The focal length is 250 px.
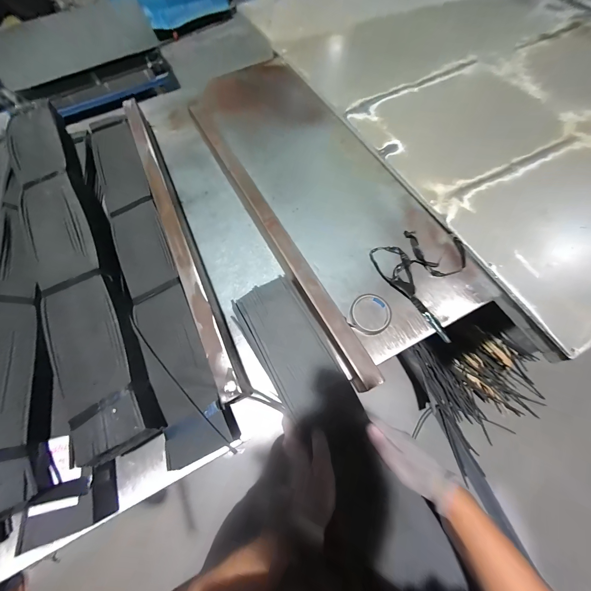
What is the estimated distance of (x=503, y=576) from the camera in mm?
270

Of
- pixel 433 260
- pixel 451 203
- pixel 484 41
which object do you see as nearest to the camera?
pixel 433 260

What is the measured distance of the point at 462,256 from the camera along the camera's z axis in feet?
1.98

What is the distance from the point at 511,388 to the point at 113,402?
5.227ft

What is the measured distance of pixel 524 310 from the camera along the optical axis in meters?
0.57

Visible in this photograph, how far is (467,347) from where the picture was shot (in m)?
1.23

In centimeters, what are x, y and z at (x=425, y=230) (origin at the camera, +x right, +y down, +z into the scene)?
(33.2, -16.5, 64.4)

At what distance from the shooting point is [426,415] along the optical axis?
120.7 centimetres

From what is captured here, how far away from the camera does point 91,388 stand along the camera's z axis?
1.389 feet

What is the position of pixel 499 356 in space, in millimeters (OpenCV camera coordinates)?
(985, 296, 1220)

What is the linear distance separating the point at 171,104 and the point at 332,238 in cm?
84.5

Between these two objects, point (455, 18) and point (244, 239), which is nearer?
point (244, 239)

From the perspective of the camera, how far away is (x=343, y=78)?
102.9 centimetres

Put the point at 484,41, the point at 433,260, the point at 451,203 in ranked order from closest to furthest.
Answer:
the point at 433,260 → the point at 451,203 → the point at 484,41

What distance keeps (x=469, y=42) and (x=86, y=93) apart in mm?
2391

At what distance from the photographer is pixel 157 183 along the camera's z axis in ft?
2.11

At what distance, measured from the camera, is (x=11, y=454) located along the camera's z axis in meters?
0.39

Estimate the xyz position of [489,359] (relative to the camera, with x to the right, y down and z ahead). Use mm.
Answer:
(942, 311, 1229)

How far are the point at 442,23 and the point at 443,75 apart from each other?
0.51 metres

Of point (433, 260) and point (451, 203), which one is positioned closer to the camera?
point (433, 260)

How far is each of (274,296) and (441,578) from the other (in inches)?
19.35

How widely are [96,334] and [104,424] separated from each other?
0.16 m
